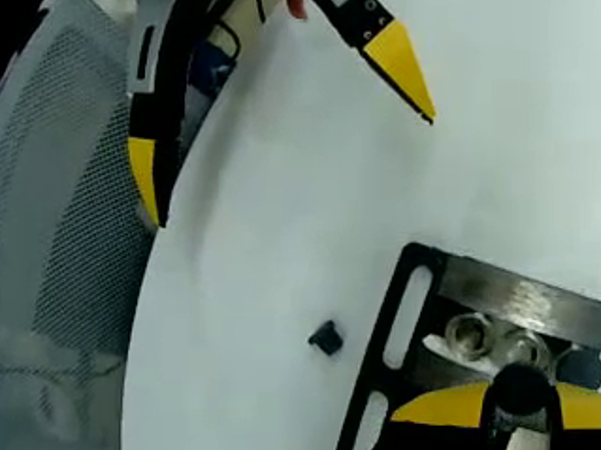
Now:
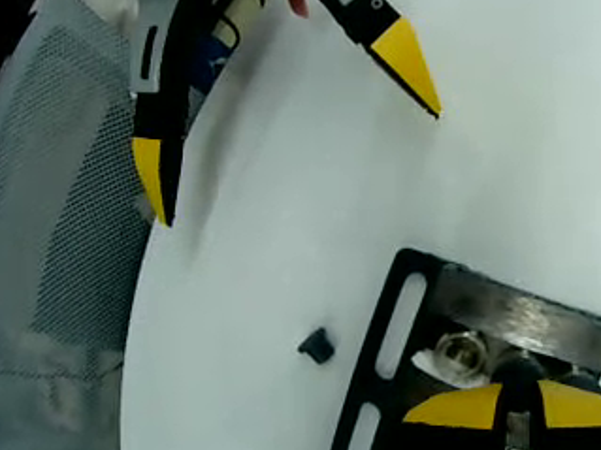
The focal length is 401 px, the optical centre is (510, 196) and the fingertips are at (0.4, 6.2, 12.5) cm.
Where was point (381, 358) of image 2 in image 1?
[389, 348]
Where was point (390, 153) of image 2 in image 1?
[390, 155]
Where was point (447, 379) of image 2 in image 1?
[457, 360]
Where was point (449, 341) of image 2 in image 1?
[458, 323]
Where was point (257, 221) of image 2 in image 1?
[262, 221]
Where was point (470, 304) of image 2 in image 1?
[476, 288]
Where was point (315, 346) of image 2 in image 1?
[325, 337]
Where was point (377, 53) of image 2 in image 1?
[371, 56]
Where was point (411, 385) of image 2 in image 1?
[424, 366]
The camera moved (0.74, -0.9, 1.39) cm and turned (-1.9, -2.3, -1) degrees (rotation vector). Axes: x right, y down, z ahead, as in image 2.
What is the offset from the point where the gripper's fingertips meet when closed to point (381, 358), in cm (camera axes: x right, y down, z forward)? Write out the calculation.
In image 1: (389, 348)
Lens distortion: significant, but it mostly cancels in the depth
Without the rotation = (389, 348) rotated by (1.9, 2.3, 1) degrees = (405, 329)
Disparity in y = 329 − 358 = -29 px
Pixels from centre = 329 − 196 = 133 px
Depth = (focal length × move down − pixels from centre × move ahead) / disparity = (401 × (-0.9) − 133 × 1.39) / (-29) = (-360.9 − 184.87) / (-29) = -545.77 / (-29) = 18.8 cm
Right of the camera ≈ -6.7 cm
Down from the camera ≈ 8.4 cm
Offset = (right, down, depth) − fingertips = (-6.7, 8.4, 18.8) − (0.4, 6.2, 12.5) = (-7.1, 2.2, 6.3) cm
If I closed now, would that point be between the fingertips? no
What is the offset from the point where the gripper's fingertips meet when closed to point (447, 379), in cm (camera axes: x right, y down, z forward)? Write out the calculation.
In image 1: (457, 360)
Lens distortion: too large to triangulate
Depth by eye ≈ 13.9 cm
Right of the camera ≈ -2.4 cm
Down from the camera ≈ 6.9 cm
Offset = (right, down, depth) − fingertips = (-2.4, 6.9, 13.9) − (0.4, 6.2, 12.5) = (-2.8, 0.7, 1.4) cm
If I closed now, would that point be between the fingertips? maybe
